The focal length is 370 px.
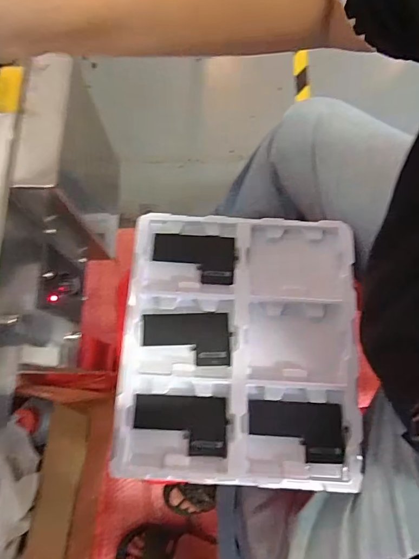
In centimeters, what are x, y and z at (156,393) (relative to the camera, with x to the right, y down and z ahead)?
(-6.3, 13.5, 44.0)

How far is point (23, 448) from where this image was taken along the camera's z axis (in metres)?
0.64

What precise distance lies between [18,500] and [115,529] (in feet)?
1.13

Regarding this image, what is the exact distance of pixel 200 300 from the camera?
469mm

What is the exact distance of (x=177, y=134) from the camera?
3.602 feet

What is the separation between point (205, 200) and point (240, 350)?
80.4cm

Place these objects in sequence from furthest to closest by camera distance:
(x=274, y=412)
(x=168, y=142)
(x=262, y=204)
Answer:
(x=168, y=142)
(x=262, y=204)
(x=274, y=412)

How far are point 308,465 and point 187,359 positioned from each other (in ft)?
0.59

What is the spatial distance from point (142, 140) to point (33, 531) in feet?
3.09

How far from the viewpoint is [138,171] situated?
3.641ft

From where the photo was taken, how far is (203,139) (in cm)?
112.0

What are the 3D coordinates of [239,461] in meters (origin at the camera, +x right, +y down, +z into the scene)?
(0.034, 0.205, 0.418)

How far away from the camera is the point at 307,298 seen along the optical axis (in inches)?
18.37

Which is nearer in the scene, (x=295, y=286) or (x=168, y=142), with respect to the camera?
(x=295, y=286)

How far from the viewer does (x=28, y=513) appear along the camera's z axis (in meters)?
0.59

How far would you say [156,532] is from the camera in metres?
0.85

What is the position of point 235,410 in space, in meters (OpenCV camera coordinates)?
(0.030, 0.153, 0.435)

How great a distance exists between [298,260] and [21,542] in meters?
0.62

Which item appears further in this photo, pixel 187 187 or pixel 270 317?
pixel 187 187

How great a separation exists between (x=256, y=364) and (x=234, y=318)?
2.41 inches

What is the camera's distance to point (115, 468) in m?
0.41

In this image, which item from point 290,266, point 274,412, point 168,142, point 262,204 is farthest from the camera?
point 168,142
